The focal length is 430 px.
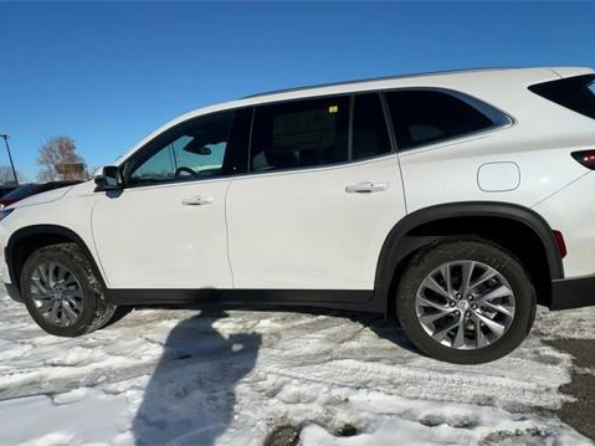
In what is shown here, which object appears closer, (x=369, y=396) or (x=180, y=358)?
(x=369, y=396)

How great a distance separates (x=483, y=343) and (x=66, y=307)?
3.39m

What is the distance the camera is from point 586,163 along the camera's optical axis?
96.1 inches

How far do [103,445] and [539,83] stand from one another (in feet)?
10.9

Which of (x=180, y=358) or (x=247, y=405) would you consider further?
(x=180, y=358)

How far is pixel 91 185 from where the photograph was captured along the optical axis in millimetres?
3664

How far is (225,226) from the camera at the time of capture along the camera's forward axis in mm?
3142

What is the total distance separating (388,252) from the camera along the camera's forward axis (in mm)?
2829

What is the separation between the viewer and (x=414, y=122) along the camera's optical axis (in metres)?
2.89

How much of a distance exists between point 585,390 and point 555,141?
149 cm

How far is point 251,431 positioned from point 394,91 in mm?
2333

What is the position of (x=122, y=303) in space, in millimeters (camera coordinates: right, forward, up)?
(-1447, 3624, -669)

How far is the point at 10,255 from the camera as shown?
12.9 feet

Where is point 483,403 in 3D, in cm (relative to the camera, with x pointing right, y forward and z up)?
(106, 240, -102)

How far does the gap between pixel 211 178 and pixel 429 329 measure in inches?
74.9

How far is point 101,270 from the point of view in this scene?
3619 mm

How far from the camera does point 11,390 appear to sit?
2.99 m

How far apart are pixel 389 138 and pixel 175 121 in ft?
5.73

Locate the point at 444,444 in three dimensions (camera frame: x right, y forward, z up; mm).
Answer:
(723, 2096, -1089)

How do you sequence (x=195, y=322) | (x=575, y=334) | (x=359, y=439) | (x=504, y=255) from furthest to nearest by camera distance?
(x=195, y=322) → (x=575, y=334) → (x=504, y=255) → (x=359, y=439)

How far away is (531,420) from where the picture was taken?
2222mm

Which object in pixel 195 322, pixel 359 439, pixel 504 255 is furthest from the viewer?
pixel 195 322
